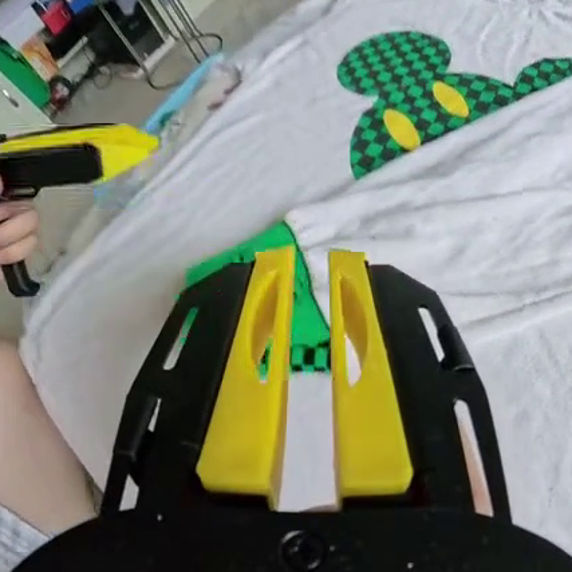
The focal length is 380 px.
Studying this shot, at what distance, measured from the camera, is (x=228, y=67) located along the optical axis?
0.552m

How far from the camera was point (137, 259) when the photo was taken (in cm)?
41.7

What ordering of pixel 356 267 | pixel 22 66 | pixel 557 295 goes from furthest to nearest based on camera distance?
pixel 22 66
pixel 557 295
pixel 356 267

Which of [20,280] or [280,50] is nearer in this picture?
[20,280]

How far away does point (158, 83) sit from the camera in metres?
1.797

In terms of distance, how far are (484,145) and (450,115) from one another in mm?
58

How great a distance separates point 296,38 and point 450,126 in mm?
314

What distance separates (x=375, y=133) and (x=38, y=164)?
0.313 meters

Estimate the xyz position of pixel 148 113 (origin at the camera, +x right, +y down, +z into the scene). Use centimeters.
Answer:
(-70.3, -85.4, 170.1)

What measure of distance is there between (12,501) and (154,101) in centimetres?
185.2

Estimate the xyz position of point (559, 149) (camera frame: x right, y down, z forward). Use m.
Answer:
(0.253, -0.123, 0.278)

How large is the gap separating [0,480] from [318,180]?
1.676 feet

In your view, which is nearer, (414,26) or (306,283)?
(306,283)

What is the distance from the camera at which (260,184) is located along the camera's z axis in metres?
0.394

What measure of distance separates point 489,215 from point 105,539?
321 mm

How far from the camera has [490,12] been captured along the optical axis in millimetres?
381

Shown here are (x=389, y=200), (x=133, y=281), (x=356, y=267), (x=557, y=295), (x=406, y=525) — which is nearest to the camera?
(x=406, y=525)

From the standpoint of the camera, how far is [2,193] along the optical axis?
212 millimetres

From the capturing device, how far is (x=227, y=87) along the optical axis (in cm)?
53.0

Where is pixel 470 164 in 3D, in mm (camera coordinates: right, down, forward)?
(166, -108, 302)

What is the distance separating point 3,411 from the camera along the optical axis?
1.272 ft

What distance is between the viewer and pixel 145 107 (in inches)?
68.36

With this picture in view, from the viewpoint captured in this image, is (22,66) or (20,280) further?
(22,66)
